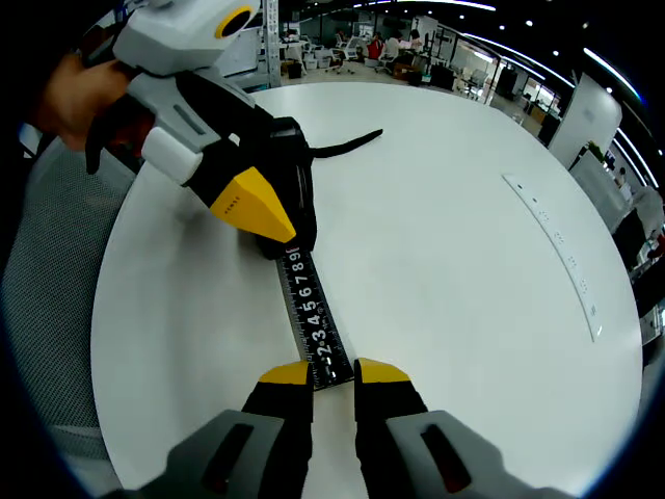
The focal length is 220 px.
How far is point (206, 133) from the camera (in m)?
0.084
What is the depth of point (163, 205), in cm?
19.2
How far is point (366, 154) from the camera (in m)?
0.243
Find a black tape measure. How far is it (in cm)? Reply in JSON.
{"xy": [315, 330], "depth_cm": 11.9}
